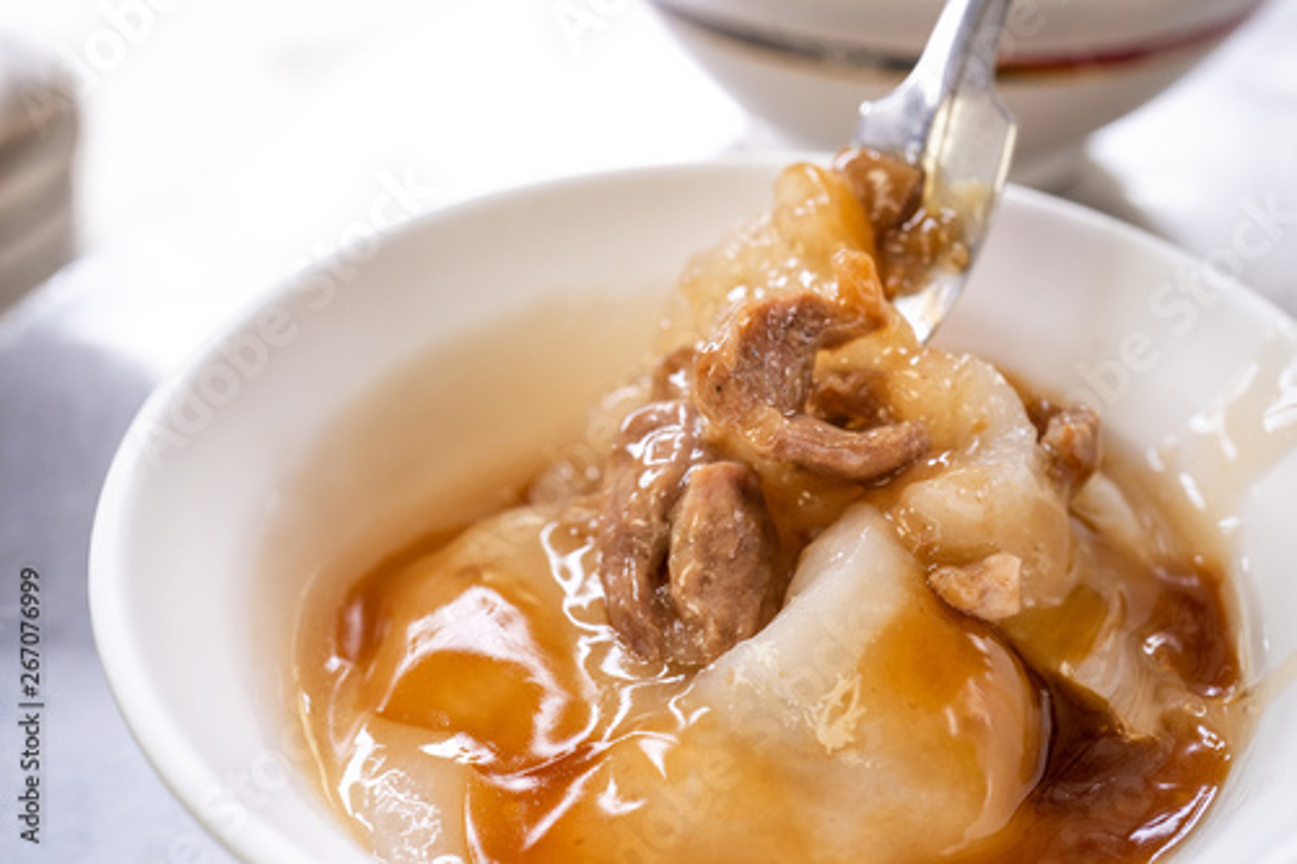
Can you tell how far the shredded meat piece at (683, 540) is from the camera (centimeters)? about 20.6 cm
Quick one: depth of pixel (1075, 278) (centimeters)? about 24.7 cm
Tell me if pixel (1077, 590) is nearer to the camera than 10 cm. no
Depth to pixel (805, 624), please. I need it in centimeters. about 19.9 cm
